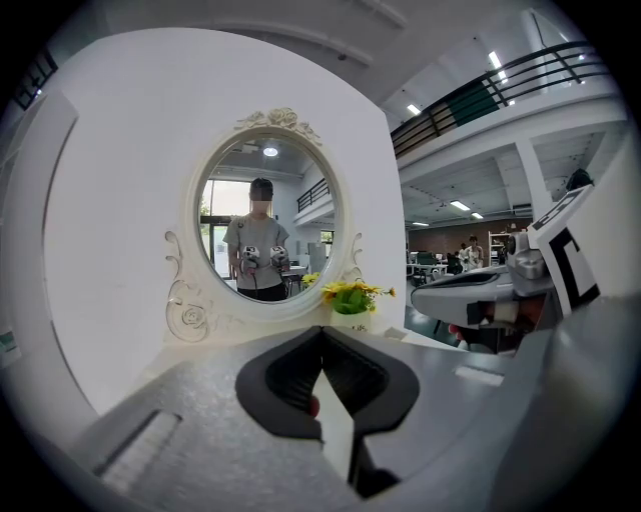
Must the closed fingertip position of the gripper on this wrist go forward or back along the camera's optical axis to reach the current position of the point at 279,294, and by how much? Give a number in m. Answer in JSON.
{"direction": "forward", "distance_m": 0.353}

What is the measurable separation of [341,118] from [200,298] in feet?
2.818

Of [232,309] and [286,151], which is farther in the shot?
[286,151]

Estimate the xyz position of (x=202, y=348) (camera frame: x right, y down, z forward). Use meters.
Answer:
(-0.322, 0.260, 0.318)

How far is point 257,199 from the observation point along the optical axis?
17.39 inches

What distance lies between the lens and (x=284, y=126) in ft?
1.351

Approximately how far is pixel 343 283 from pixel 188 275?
426mm

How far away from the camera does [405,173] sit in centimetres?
252.5

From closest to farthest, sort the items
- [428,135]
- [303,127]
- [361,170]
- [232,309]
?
1. [232,309]
2. [303,127]
3. [361,170]
4. [428,135]

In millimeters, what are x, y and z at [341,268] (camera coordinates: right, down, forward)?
(76, 46, 510)

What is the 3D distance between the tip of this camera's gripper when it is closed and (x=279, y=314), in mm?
357

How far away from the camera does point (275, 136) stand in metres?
0.430

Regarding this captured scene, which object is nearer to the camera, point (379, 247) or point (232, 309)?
point (232, 309)

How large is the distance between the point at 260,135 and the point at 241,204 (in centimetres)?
24.7

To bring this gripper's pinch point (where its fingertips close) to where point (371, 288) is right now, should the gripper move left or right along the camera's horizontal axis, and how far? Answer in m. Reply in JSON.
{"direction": "right", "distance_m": 0.139}

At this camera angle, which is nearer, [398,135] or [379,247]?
[379,247]

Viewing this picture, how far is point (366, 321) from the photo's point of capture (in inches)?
15.84

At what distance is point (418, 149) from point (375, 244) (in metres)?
2.758

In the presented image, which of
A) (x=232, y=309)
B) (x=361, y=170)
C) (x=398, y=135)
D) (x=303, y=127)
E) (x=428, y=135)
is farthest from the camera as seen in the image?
(x=398, y=135)

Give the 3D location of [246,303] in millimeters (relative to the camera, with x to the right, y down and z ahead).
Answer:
(-202, 137, 391)

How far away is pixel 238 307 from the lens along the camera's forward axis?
376 mm

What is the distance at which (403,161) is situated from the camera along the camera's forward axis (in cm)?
241.3

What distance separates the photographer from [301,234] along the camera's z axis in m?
0.506

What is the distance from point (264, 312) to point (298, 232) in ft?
0.903

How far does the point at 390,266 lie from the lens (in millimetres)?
671

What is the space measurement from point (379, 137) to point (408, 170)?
8.006 feet

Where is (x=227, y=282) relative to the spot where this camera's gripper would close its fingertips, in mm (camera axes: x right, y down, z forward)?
(-269, 26, 283)
